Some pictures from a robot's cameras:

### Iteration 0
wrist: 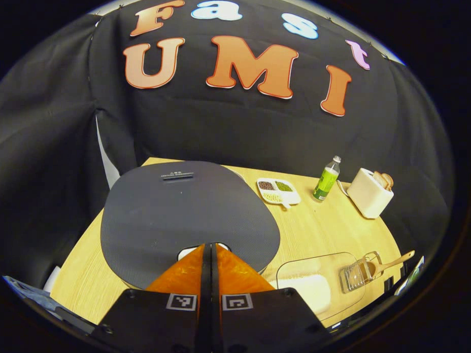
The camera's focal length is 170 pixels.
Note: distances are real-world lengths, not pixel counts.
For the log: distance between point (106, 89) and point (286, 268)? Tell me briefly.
Roughly 112.7 cm in a straight line.
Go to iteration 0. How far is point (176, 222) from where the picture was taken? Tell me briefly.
Estimated at 19.0 cm.

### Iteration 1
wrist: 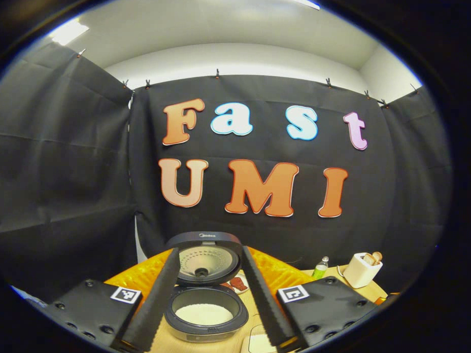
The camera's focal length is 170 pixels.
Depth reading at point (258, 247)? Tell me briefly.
I'd estimate 80.7 cm.
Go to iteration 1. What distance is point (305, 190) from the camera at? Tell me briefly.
79.9 cm, roughly.
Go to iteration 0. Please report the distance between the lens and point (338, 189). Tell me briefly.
Close to 72.5 cm.

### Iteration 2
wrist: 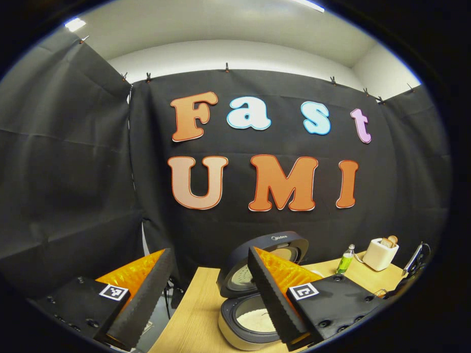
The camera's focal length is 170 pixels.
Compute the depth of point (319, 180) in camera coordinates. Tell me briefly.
Roughly 79.3 cm from the viewpoint.
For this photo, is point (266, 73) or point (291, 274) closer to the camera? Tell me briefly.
Point (291, 274) is closer to the camera.
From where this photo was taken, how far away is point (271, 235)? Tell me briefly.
33.7 cm.
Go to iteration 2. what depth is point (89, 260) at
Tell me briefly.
Estimated at 36.9 cm.
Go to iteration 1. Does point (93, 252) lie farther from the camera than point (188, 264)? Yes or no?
yes
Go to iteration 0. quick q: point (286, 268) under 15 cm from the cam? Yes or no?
no
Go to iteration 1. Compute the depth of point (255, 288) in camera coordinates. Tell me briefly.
Maybe 8.6 cm.
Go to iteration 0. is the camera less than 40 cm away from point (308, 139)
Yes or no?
no
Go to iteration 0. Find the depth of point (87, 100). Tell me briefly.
Maybe 48.7 cm.
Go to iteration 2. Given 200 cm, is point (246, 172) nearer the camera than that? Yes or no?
yes
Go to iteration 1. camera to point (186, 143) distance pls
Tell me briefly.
Close to 89.0 cm.
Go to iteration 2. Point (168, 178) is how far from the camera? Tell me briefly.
The depth is 88.0 cm.
